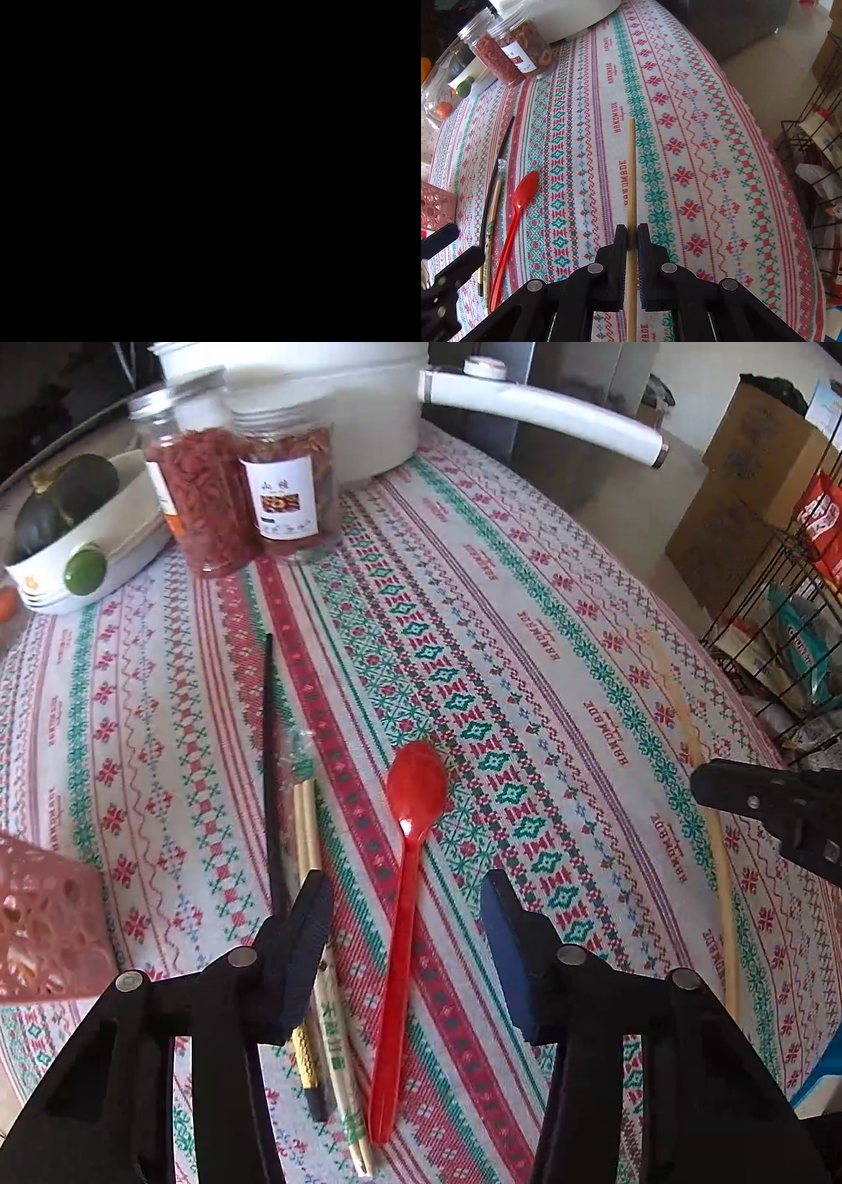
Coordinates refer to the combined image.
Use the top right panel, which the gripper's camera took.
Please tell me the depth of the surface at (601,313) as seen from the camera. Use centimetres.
13.3cm
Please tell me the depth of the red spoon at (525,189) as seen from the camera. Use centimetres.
17.9cm
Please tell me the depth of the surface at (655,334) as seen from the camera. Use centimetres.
11.7cm
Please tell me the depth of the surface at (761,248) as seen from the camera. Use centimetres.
12.0cm
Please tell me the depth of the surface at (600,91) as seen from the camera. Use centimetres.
20.8cm
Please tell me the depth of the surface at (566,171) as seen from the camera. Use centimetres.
18.4cm
